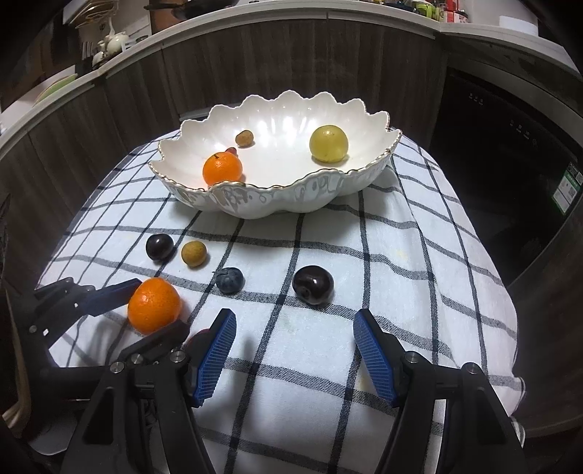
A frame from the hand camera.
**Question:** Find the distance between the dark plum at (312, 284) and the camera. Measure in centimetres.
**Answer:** about 14.6 cm

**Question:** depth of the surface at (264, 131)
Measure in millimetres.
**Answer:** about 320 mm

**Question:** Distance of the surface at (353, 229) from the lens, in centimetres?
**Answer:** about 20.0 cm

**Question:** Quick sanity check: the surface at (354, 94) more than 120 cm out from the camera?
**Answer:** nope

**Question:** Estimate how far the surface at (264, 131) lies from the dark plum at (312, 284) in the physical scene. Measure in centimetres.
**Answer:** about 28.1 cm

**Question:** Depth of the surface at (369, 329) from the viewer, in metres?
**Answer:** about 0.098 m

